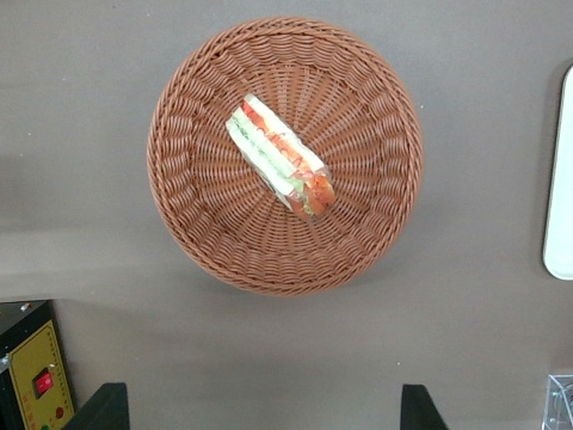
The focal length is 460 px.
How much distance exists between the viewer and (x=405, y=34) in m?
0.52

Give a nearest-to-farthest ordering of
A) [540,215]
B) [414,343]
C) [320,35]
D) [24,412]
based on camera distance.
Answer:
[320,35]
[24,412]
[540,215]
[414,343]

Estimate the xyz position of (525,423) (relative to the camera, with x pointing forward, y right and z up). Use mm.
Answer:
(611, 332, -289)

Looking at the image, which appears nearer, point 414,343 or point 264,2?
point 264,2

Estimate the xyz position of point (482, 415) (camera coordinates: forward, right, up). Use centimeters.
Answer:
(61.0, 27.0, -27.5)

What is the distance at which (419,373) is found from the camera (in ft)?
1.97

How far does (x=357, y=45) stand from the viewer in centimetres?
47.5

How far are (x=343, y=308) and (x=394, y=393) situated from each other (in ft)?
0.47

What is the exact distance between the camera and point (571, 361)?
589mm

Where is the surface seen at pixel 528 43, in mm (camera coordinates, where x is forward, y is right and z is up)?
(513, 268, 190)

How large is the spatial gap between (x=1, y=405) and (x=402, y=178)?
489 mm

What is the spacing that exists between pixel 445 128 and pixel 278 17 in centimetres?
22.4

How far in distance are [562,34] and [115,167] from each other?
20.87 inches

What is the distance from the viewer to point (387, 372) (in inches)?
23.67

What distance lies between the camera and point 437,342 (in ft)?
1.94

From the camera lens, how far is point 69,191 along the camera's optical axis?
566 mm

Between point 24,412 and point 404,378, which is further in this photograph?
point 404,378

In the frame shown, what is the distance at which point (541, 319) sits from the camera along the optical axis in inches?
22.78

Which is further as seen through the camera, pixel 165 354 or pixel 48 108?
pixel 165 354

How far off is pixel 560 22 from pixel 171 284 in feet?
1.78

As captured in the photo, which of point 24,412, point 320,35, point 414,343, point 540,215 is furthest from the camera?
point 414,343

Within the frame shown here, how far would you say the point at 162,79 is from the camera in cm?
53.7

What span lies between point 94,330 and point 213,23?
15.98 inches
